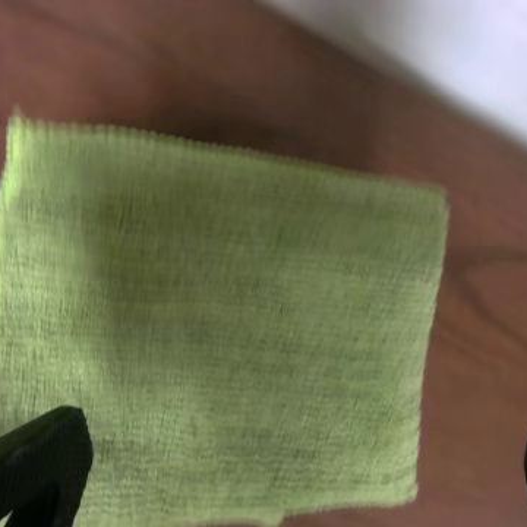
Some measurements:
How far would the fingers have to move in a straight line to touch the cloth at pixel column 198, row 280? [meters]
~0.071 meters
